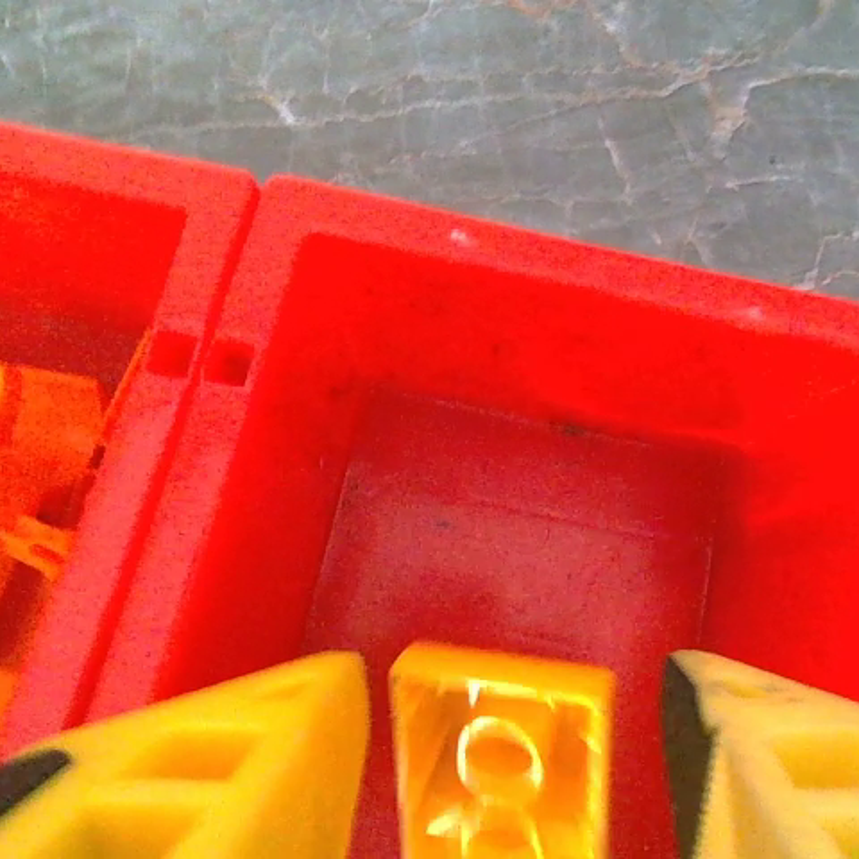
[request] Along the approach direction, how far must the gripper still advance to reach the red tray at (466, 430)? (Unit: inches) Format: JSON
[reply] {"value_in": 3.9}
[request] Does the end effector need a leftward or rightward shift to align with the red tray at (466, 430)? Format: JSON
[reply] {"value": "left"}
